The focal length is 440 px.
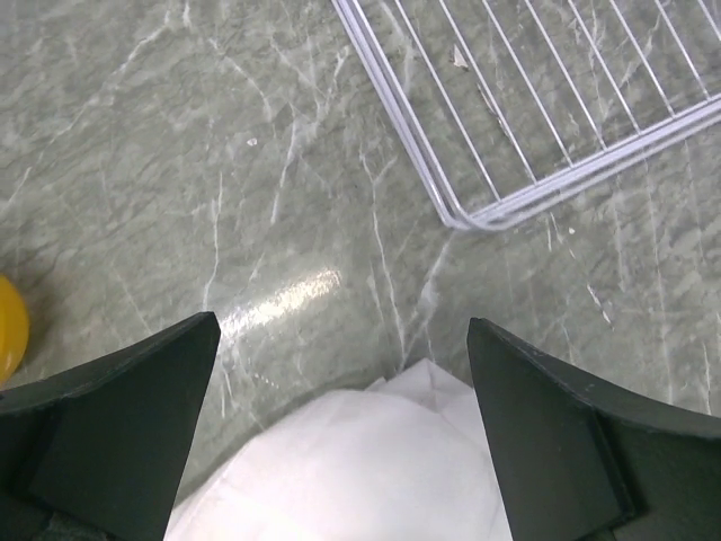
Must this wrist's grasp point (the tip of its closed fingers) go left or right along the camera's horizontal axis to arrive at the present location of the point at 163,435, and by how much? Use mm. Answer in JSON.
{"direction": "left", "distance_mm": 44}

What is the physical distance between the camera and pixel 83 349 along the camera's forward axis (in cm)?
33.1

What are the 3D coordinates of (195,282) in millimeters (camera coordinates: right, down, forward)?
(-125, 7, 336)

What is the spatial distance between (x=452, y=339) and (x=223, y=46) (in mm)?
293

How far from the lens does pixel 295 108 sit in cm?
34.7

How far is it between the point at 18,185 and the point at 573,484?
418mm

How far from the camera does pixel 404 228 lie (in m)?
0.34

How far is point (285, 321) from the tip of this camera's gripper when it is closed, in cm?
19.1

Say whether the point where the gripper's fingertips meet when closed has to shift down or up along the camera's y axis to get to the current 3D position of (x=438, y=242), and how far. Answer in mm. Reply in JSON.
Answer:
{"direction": "up", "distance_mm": 41}

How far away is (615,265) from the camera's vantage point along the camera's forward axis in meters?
0.34

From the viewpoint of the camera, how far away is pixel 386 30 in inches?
13.86

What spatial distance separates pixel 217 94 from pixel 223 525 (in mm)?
314

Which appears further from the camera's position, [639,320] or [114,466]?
[639,320]

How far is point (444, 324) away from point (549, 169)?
0.479 feet

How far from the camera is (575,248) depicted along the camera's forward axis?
337 mm

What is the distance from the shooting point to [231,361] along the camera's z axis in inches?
13.02

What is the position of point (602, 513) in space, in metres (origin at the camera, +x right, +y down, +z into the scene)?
(0.038, 0.038, 0.069)

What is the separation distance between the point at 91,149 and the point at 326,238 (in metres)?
0.20

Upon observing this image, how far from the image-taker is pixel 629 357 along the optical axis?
1.083 ft

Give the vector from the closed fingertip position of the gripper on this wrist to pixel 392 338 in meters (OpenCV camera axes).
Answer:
(0.031, 0.031, 0.183)

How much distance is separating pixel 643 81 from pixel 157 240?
40.4 cm

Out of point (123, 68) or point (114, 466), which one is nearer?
point (114, 466)

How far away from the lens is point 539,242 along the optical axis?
0.34 metres

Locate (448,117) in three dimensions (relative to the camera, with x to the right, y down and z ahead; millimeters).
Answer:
(71, -122, 346)
